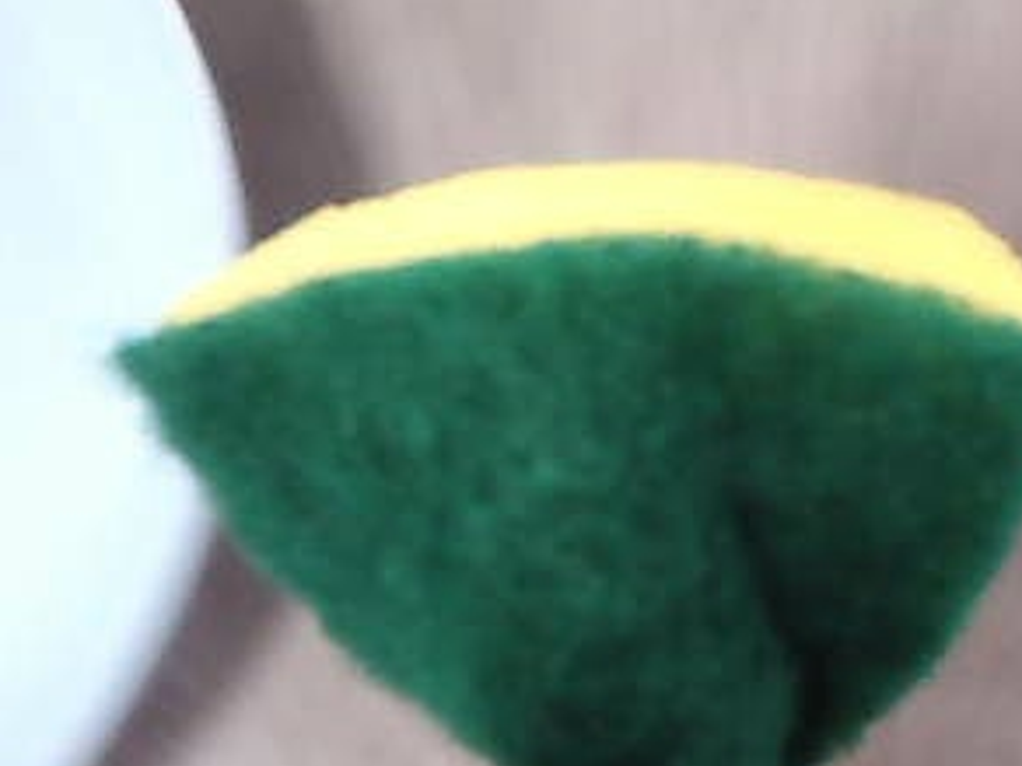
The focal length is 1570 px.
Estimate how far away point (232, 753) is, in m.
0.209
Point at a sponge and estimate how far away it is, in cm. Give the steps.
Position in the image: (645, 463)
Endpoints: (410, 189), (915, 679)
Span in pixels = √((915 - 410)² + (679 - 189)²) = 704 px
Actual span ≈ 4.5 cm
Depth = focal length × actual span / span in pixels = 1570 × 4.5 / 704 = 10.0 cm
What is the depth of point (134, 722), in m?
0.210
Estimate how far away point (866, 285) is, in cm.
9.1
